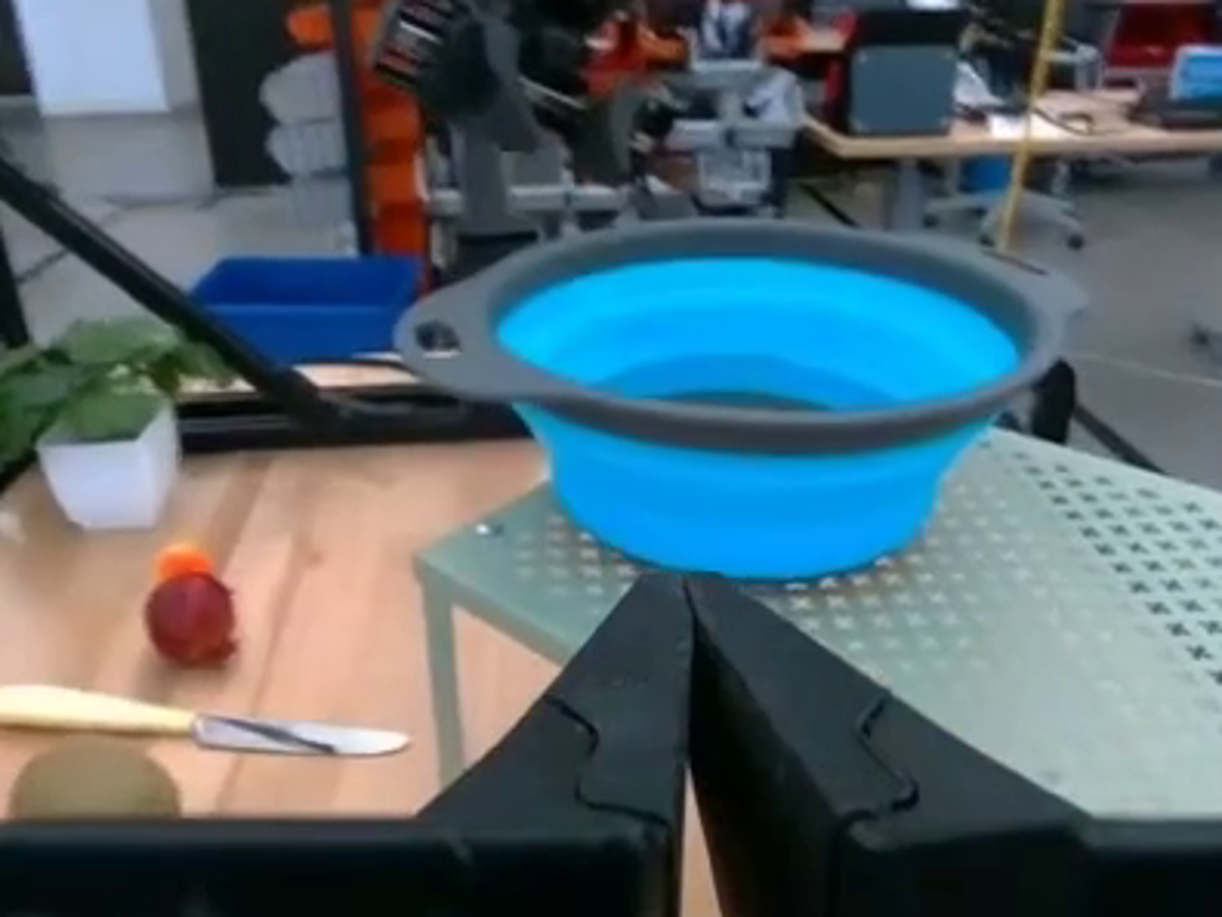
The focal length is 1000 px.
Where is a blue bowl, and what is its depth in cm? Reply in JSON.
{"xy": [754, 372], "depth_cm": 43.4}
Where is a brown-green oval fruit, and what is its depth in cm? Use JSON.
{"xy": [91, 776], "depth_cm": 40.6}
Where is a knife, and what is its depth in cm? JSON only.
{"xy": [23, 708], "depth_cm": 49.0}
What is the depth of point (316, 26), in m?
2.573
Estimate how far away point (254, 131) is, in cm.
434.1
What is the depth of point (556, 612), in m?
0.324
